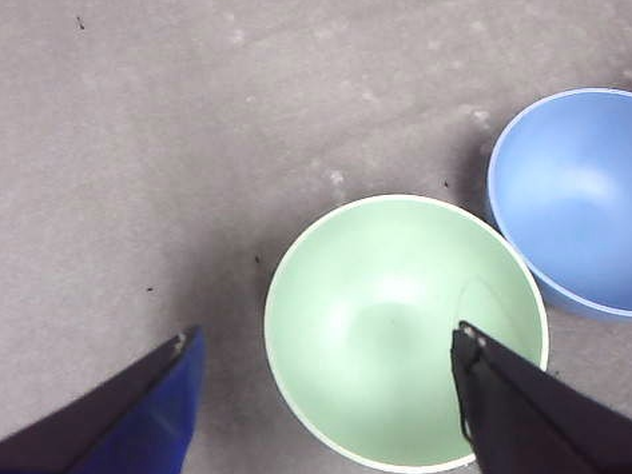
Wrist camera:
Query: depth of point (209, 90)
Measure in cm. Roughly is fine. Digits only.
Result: 49
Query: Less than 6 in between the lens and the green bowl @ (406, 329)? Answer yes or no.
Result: No
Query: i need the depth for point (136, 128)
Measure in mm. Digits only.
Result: 476
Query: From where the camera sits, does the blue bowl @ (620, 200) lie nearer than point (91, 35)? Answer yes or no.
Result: Yes
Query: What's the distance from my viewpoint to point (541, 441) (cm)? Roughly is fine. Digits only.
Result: 9
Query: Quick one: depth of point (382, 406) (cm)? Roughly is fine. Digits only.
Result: 36
